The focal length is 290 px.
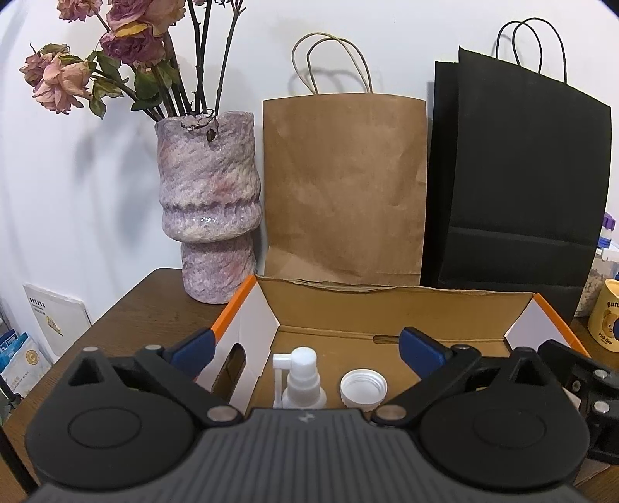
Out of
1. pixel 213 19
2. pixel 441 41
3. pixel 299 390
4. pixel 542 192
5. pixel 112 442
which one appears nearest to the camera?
pixel 112 442

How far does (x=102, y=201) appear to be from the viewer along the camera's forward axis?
1.546 ft

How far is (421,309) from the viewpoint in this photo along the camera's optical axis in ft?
0.953

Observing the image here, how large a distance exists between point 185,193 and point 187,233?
0.047 meters

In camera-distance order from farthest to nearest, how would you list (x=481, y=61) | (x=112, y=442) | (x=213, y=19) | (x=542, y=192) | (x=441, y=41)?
(x=213, y=19), (x=441, y=41), (x=542, y=192), (x=481, y=61), (x=112, y=442)

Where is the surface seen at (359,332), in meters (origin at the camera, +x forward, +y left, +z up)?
(0.315, -0.058, -0.083)

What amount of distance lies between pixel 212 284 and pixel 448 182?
31.1 centimetres

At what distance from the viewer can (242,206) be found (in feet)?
1.095

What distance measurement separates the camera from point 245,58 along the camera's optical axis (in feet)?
1.103

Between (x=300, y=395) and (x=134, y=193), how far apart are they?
475mm

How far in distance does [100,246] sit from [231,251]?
0.395 m

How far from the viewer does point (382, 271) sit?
1.150ft

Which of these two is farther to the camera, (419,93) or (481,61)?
(419,93)

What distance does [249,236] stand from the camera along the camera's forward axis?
15.18 inches

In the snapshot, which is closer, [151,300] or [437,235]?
[437,235]

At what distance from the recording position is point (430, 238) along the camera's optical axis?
1.100ft

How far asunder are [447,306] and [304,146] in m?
0.249

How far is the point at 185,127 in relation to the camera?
26.1cm

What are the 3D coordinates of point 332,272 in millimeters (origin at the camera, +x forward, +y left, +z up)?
(368, -32, -17)

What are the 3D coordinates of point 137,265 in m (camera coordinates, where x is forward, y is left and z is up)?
(0.517, 0.349, -0.014)

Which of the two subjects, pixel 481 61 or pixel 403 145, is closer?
pixel 481 61

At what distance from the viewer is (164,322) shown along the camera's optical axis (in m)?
0.332

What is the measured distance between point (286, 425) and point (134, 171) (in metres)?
0.526
